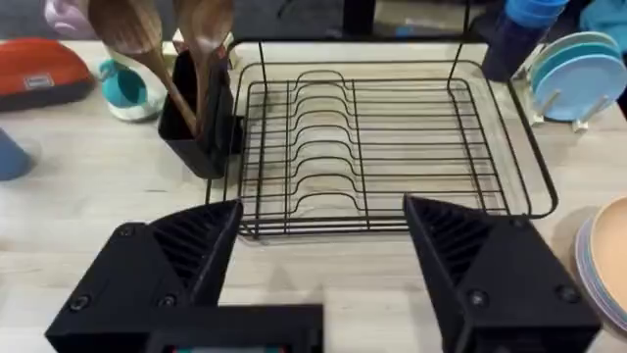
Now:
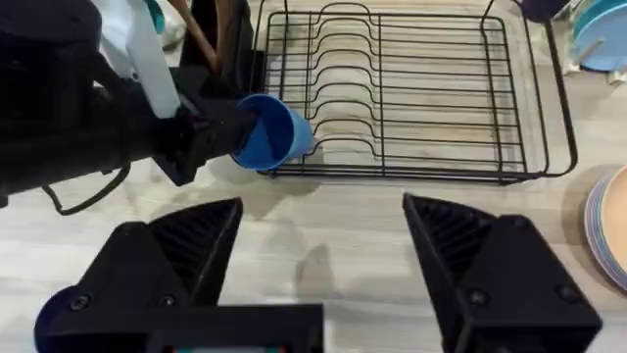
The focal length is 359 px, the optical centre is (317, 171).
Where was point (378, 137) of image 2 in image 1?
[360, 192]
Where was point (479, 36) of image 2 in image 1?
[447, 95]
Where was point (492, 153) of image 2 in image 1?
[474, 202]
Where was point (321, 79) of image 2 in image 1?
[301, 139]
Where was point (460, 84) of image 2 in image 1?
[435, 138]
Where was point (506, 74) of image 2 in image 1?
[477, 127]
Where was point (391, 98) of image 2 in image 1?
[370, 154]
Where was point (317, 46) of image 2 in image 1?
[296, 109]
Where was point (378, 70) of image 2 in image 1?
[355, 128]
